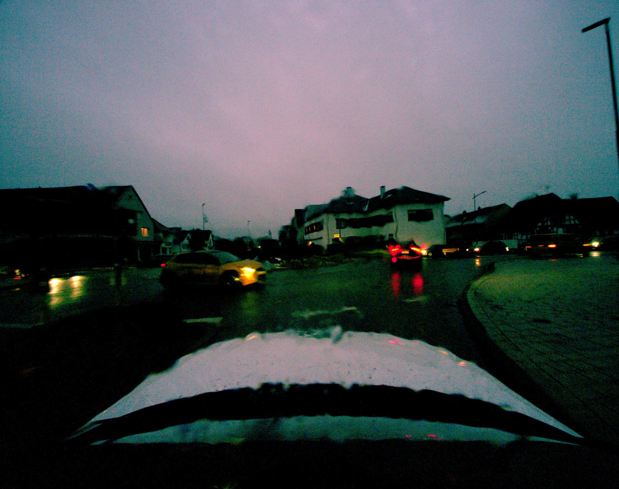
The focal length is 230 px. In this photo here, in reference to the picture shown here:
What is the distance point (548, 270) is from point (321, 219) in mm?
33409

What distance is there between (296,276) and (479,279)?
7047 mm

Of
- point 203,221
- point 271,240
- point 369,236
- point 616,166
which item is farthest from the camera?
point 369,236

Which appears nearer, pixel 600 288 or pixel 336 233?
pixel 600 288

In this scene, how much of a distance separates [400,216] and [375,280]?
26.2 metres

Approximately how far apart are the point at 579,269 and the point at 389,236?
26.9m

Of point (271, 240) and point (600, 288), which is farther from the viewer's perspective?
point (271, 240)

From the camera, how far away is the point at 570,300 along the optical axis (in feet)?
15.4

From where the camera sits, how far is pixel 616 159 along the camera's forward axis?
24.4 ft

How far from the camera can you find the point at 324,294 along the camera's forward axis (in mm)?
7141

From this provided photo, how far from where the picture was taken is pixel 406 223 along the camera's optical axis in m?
33.0

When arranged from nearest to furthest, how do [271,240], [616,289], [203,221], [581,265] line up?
[616,289] < [581,265] < [271,240] < [203,221]

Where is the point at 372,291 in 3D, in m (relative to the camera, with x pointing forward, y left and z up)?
(7.07, -1.80, -1.46)

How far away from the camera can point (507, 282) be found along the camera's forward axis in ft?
22.5

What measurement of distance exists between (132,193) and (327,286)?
140 feet

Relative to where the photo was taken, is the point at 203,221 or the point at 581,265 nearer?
the point at 581,265

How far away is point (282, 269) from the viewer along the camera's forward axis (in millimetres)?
13315

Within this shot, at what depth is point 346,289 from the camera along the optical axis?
756 centimetres

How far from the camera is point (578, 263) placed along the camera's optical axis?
9.87 metres

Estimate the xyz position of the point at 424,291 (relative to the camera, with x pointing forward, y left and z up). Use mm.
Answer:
(7010, -3347, -1437)

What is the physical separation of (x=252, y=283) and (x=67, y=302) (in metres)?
5.69

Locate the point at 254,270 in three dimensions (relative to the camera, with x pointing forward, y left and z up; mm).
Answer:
(8917, 2286, -1042)

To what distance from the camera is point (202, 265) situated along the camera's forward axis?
852cm
